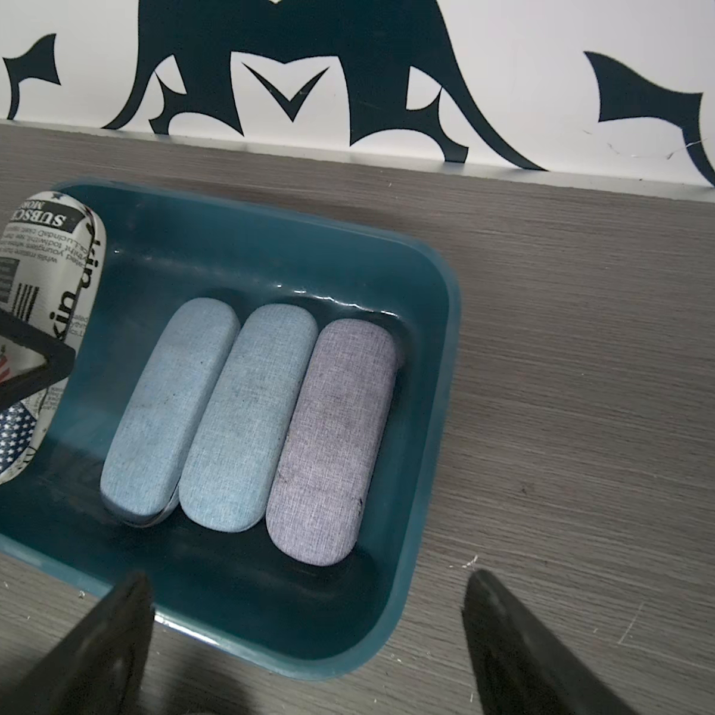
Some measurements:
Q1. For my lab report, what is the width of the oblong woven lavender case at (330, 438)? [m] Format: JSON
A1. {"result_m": 0.06}

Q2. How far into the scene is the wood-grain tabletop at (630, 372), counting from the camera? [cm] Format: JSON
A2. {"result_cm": 29}

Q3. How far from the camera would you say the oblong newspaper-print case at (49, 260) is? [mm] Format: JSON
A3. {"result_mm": 236}

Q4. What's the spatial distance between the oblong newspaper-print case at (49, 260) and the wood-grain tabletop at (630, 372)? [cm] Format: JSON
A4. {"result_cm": 40}

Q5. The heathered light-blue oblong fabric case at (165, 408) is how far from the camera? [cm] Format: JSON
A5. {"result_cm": 28}

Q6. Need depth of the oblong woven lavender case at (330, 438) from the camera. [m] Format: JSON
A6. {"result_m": 0.25}

